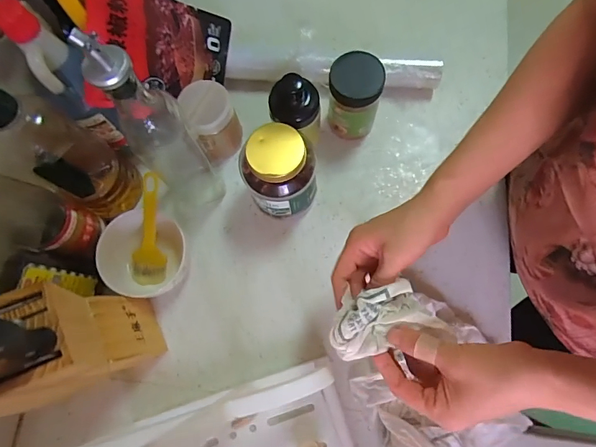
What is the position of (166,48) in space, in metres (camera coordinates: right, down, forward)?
(-0.152, -0.203, 0.457)

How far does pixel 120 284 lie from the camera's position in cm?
46.0

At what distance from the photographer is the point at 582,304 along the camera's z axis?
0.34 m

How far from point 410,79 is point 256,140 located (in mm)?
254

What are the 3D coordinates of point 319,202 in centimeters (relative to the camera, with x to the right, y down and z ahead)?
(2.9, -2.9, 51.9)

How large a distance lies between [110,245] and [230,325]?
0.573ft

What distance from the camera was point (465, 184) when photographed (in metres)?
0.33

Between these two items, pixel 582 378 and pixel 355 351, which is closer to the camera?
pixel 582 378

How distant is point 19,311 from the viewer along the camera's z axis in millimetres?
302

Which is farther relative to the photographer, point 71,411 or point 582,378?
point 71,411

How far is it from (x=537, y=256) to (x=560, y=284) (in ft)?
0.10

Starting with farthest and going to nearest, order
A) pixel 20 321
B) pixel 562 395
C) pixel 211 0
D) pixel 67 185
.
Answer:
pixel 211 0
pixel 67 185
pixel 20 321
pixel 562 395

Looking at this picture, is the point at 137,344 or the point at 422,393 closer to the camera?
the point at 422,393

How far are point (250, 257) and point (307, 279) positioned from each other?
0.259ft

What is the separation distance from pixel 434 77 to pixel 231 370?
0.47 metres

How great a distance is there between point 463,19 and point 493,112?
83.6 centimetres

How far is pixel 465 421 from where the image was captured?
28.0 cm

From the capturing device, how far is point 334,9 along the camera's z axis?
34.00 inches

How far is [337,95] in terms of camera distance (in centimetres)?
45.4

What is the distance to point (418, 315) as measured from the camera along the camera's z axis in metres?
0.32

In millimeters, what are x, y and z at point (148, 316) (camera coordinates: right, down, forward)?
(-183, 114, 476)

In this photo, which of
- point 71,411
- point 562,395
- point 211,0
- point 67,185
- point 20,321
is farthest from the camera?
point 211,0

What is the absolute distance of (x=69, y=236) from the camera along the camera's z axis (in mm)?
435
